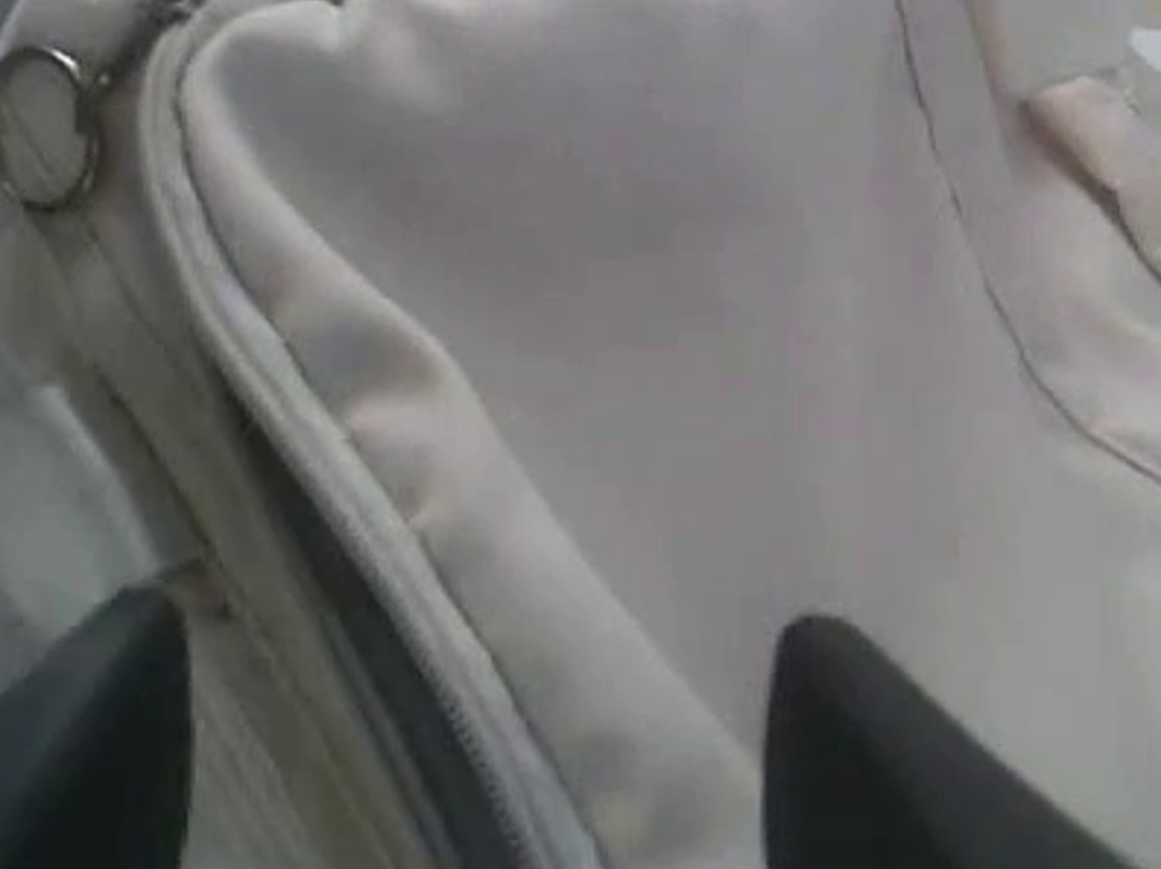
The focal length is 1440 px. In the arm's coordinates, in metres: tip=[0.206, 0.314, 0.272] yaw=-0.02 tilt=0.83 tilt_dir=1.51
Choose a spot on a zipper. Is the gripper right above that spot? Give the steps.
Zipper: at (431, 773)
Where the gripper would land: (442, 844)
Error right in the image: about -0.001 m
Error up in the image: about 0.008 m
Image right, in the arm's axes = (cos(yaw), sin(yaw)) = (cos(-0.02), sin(-0.02)) = (1.000, -0.020)
Image up, in the arm's axes = (-sin(yaw), cos(yaw)) = (0.020, 1.000)
Move = error right * image right + error up * image up = -0.001 * (1.000, -0.020) + 0.008 * (0.020, 1.000) = (-0.001, 0.008) m
Goal = tip + move = (0.206, 0.314) + (-0.001, 0.008) = (0.205, 0.322) m
Length of the move = sqrt((-0.001)^2 + 0.008^2) = 0.008 m
Lined up (within 0.02 m)? 0.008 < 0.02, so yes
